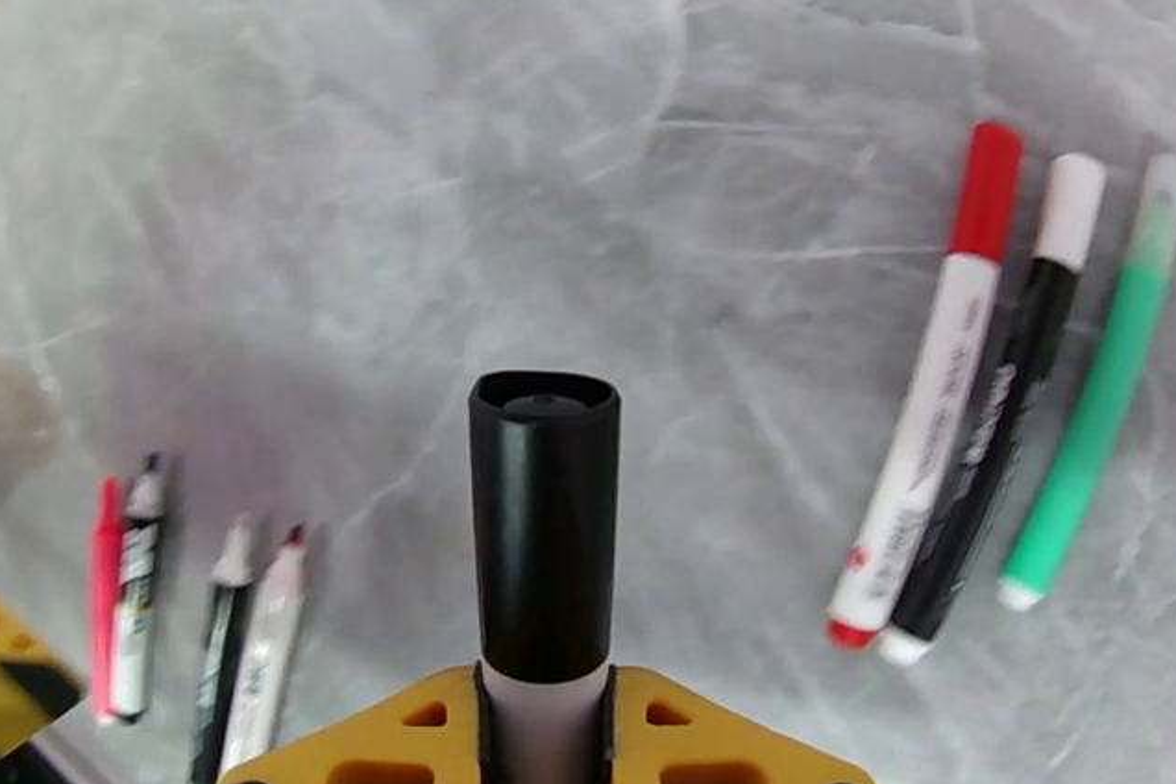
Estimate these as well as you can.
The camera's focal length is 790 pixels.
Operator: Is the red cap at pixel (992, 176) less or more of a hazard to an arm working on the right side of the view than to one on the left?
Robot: More
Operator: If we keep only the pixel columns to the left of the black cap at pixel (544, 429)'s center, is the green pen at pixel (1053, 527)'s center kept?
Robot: No
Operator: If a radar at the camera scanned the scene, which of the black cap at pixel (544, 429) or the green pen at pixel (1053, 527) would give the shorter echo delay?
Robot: The black cap
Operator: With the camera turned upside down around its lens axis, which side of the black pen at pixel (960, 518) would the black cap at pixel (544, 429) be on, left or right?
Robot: Right
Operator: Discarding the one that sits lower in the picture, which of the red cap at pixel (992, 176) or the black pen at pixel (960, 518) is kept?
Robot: The red cap
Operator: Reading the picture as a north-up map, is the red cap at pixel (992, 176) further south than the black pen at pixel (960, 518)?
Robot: No
